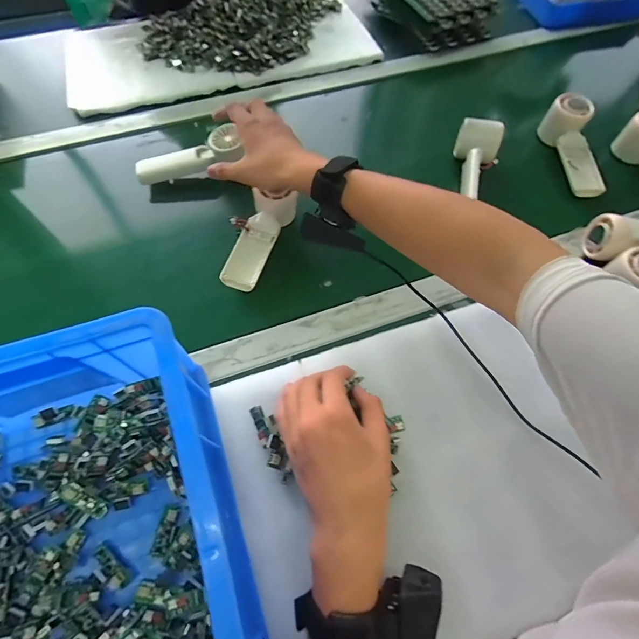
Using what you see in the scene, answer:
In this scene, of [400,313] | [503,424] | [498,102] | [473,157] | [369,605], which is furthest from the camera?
[498,102]

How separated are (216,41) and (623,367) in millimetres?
746

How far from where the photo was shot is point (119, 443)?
0.32 meters

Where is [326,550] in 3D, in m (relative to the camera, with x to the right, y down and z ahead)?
(0.005, 0.162, 0.258)

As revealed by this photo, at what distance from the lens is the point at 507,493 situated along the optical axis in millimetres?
336

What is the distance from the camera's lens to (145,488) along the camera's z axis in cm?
32.1

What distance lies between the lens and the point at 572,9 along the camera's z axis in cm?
74.1

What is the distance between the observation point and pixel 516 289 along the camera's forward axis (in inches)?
10.93

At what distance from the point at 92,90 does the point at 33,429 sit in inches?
22.62

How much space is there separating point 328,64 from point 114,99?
1.235 ft

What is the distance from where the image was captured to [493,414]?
0.36 m

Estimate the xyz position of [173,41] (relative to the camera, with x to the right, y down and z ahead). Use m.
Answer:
(-0.259, -0.492, 0.650)

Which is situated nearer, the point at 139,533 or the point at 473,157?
the point at 139,533

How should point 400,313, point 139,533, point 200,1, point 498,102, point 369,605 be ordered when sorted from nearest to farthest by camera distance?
point 369,605 < point 139,533 < point 400,313 < point 200,1 < point 498,102

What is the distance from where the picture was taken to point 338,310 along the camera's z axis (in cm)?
44.6

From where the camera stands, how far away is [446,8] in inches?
26.34

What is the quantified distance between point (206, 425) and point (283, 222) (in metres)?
0.27

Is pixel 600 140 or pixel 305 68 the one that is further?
pixel 600 140

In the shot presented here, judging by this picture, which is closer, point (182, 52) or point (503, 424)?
point (503, 424)

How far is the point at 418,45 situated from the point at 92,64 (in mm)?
604

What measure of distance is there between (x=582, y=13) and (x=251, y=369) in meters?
1.04

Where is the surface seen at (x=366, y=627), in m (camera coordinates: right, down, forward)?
(0.031, 0.206, 0.245)

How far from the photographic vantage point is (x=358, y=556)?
9.98 inches
